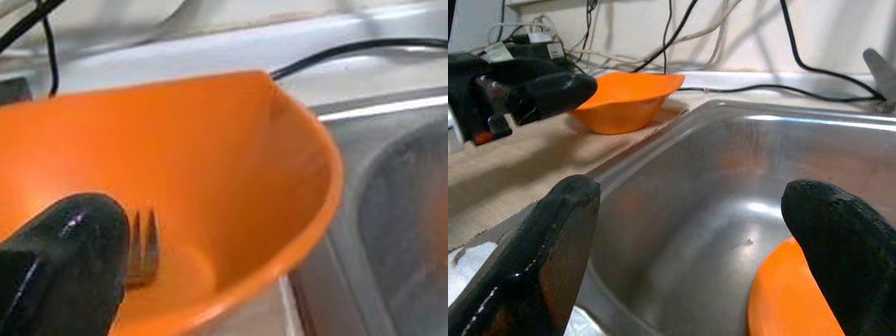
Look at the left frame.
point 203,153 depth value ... 0.29 metres
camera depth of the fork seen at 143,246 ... 0.28 metres
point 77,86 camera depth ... 0.44 metres
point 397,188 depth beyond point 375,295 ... 0.10 metres
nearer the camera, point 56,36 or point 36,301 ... point 36,301
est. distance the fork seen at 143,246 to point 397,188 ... 0.14 metres
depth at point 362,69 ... 0.44 metres
